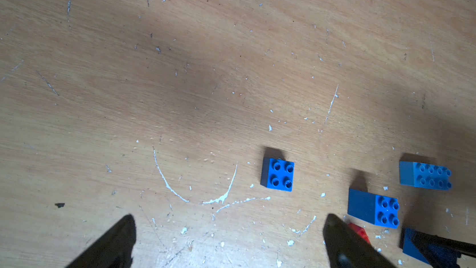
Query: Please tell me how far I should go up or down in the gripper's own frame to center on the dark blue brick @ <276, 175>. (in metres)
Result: Down 0.073 m
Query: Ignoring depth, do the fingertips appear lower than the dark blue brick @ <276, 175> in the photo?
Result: Yes
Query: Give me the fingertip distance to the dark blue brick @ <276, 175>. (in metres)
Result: About 0.144 m
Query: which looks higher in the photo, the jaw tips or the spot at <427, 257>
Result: The jaw tips
